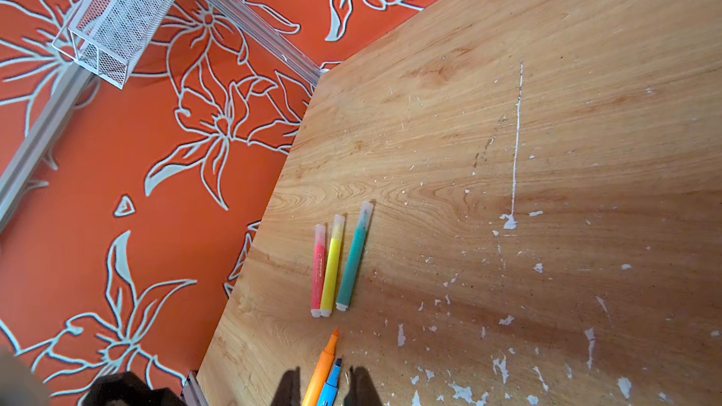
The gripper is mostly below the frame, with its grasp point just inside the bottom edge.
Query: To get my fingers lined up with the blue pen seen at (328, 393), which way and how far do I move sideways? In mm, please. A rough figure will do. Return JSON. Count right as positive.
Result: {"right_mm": 6}
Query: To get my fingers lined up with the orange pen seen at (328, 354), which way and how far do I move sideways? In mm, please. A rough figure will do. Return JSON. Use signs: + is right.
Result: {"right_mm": 6}
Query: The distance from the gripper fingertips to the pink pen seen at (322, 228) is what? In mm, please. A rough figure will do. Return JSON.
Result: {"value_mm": 417}
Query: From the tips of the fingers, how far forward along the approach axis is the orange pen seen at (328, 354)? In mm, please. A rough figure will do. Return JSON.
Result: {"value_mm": 198}
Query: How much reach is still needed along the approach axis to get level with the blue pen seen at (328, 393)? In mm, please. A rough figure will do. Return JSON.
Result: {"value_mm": 163}
